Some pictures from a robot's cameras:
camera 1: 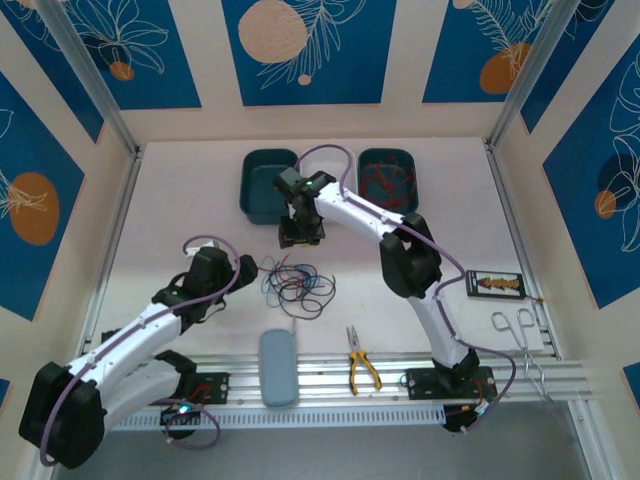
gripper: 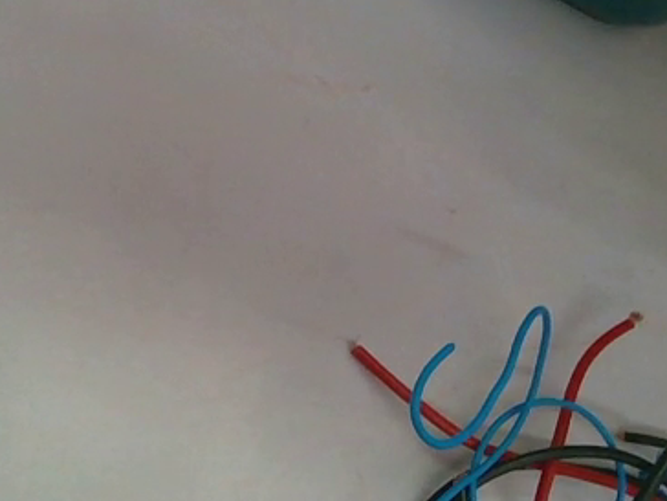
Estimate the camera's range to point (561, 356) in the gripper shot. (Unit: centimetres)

22.2

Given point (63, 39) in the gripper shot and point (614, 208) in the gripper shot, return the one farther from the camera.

point (614, 208) in the gripper shot

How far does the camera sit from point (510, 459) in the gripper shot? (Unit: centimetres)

19.4

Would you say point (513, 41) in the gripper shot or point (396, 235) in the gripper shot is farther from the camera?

point (513, 41) in the gripper shot

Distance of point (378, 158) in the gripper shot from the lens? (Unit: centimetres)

20.2

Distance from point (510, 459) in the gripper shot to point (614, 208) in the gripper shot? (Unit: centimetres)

9.7

